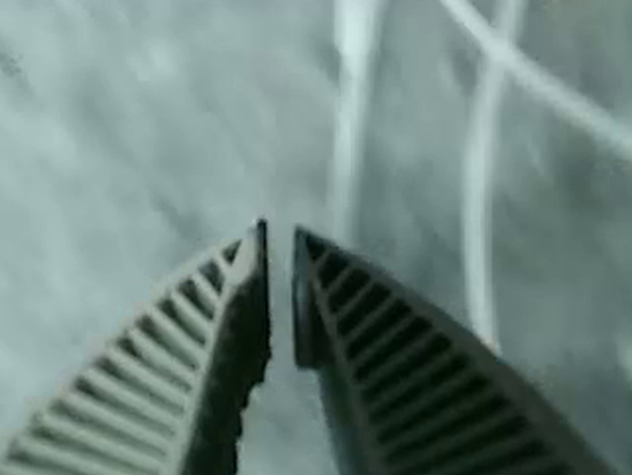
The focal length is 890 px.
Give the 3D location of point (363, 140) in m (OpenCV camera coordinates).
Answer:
(0.008, -0.016, 0.150)

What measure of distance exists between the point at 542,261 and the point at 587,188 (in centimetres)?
1.4

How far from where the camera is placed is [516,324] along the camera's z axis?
14.3 cm

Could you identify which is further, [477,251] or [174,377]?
[477,251]

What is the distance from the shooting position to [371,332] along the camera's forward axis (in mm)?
113

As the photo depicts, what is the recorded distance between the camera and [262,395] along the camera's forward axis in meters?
0.148

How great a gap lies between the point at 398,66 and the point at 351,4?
0.046ft

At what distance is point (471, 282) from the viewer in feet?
0.476

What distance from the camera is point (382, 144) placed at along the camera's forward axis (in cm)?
15.0

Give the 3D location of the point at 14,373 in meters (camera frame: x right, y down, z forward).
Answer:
(-0.050, 0.022, 0.155)

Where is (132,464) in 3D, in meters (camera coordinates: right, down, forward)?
(-0.018, 0.022, 0.091)

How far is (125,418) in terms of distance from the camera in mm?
97

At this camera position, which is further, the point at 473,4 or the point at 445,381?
the point at 473,4

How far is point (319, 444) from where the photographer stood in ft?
0.480

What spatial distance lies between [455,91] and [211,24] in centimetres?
4.5

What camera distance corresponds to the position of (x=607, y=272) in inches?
5.59

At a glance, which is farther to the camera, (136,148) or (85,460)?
(136,148)

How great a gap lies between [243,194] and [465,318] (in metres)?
0.043

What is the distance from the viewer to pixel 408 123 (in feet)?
0.490

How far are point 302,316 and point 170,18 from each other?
0.213 feet
